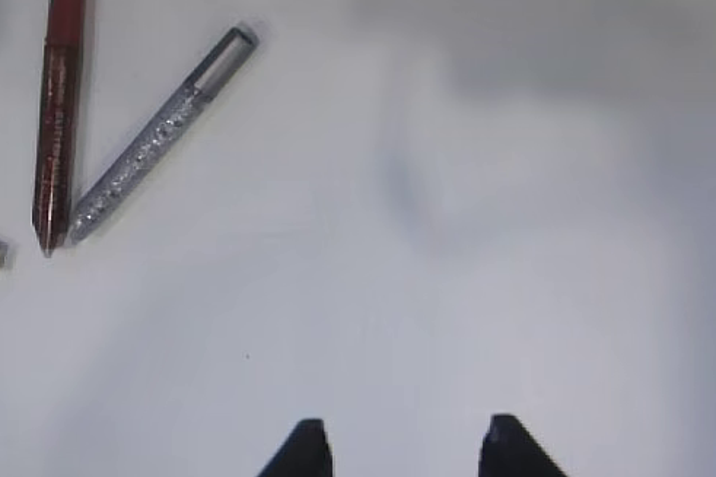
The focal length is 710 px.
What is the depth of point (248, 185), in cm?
32.7
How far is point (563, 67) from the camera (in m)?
0.29
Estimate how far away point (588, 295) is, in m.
0.30
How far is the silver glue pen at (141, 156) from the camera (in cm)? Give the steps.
Actual size ≈ 12.8 cm
Edge pixels: (70, 238), (249, 32)
Size in pixels = √((249 - 70)² + (238 - 32)²) = 273 px
Depth = focal length × actual size / size in pixels = 710 × 12.8 / 273 = 33.3 cm
